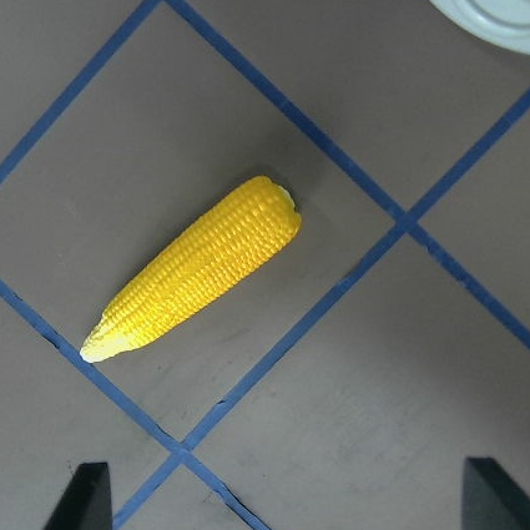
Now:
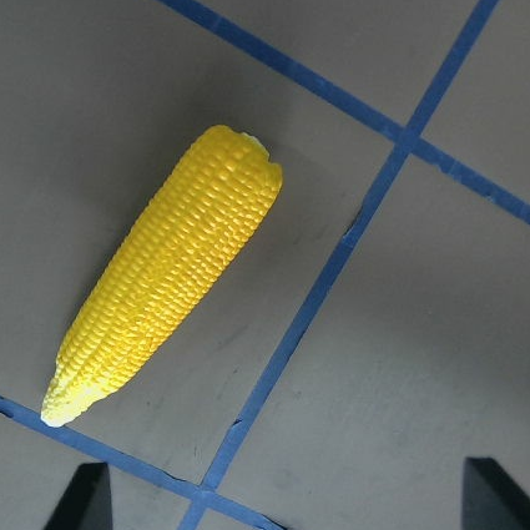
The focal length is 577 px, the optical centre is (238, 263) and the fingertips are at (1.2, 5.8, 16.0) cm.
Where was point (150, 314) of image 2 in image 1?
[177, 296]
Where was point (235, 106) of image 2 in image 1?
[282, 166]
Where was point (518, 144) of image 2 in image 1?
[494, 247]
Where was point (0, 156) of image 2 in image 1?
[105, 160]
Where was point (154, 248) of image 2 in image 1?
[192, 250]
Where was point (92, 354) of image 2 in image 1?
[129, 315]
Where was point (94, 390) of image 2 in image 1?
[123, 342]
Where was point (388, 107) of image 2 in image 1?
[397, 194]
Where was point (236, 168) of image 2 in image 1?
[265, 209]
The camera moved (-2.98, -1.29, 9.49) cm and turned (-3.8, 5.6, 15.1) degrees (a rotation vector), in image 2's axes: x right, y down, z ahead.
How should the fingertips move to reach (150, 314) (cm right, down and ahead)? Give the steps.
Same point in image 1: (177, 296)
Lens distortion: small
Without the rotation = (177, 296) rotated by (3.8, -5.6, -15.1) degrees = (126, 281)
Parallax in y = 281 − 314 = -33 px
Pixels from centre = 281 − 263 = 18 px
Depth = (focal length × move down − pixels from centre × move ahead) / parallax = (577 × (-1.29) − 18 × 9.49) / (-33) = (-744.33 − 170.82) / (-33) = -915.15 / (-33) = 27.7 cm
Right of the camera = (x − centre x) × depth / focal length = (150 − 238) × 27.7 / 577 = -4.2 cm
Down from the camera = (y − centre y) × depth / focal length = (314 − 263) × 27.7 / 577 = 2.4 cm
Offset = (right, down, depth) − fingertips = (-4.2, 2.4, 27.7) − (1.2, 5.8, 16.0) = (-5.4, -3.4, 11.7) cm
Between the fingers? no
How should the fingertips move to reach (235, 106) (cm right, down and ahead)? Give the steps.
Same point in image 1: (282, 166)
Lens distortion: small
Without the rotation = (282, 166) rotated by (3.8, -5.6, -15.1) degrees = (194, 126)
Parallax in x = 194 − 235 = -41 px
Pixels from centre = 194 − 238 = -44 px
Depth = (focal length × move right − pixels from centre × move ahead) / parallax = (577 × (-2.98) − (-44) × 9.49) / (-41) = (-1719.46 − (-417.56)) / (-41) = -1301.9 / (-41) = 31.8 cm
Right of the camera = (x − centre x) × depth / focal length = (235 − 238) × 31.8 / 577 = -0.2 cm
Down from the camera = (y − centre y) × depth / focal length = (106 − 263) × 31.8 / 577 = -8.7 cm
Offset = (right, down, depth) − fingertips = (-0.2, -8.7, 31.8) − (1.2, 5.8, 16.0) = (-1.4, -14.5, 15.8) cm
Between the fingers? no
